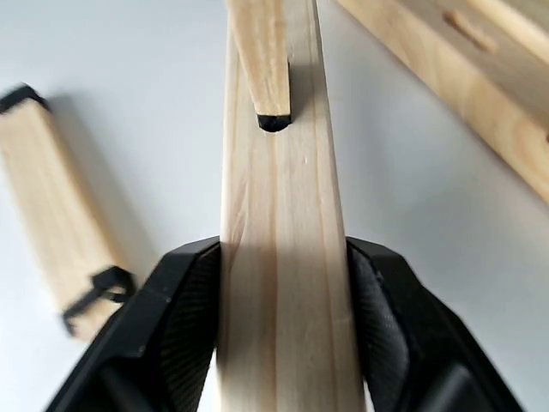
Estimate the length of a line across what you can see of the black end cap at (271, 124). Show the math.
True size ≈ 1.1 cm
Edge pixels: (259, 124), (289, 124)
Size in the image = 289 - 259 = 30 px
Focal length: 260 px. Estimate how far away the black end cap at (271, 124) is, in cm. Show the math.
Depth = focal length × true size / size in the image = 260 × 1.1 / 30 = 9.5 cm
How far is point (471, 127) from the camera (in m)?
0.138
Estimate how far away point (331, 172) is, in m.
0.089
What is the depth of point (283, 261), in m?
0.080
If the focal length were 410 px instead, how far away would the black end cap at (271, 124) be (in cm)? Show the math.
Depth = focal length × true size / size in the image = 410 × 1.1 / 30 = 15.0 cm
